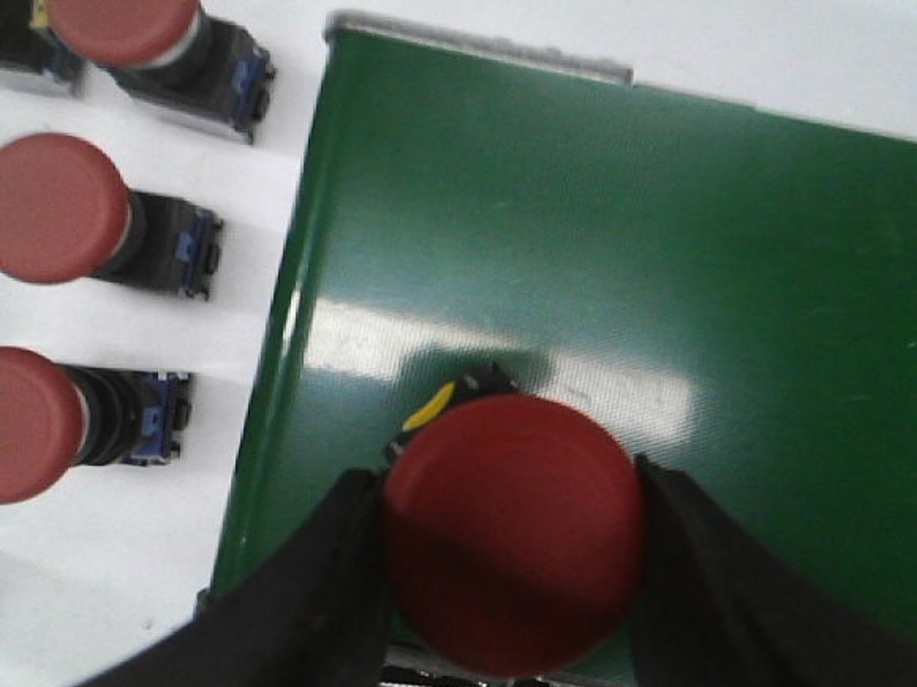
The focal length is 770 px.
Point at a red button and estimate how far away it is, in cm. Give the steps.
Location: (514, 501)
Opposite edges: (513, 397), (513, 676)
Size in pixels = 676 - 397 = 279 px
Physical size: about 3.9 cm
Depth = focal length * physical size / size in pixels = 770 * 3.9 / 279 = 10.8 cm
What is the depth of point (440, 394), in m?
0.168
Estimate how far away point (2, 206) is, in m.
0.187
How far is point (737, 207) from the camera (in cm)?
19.6
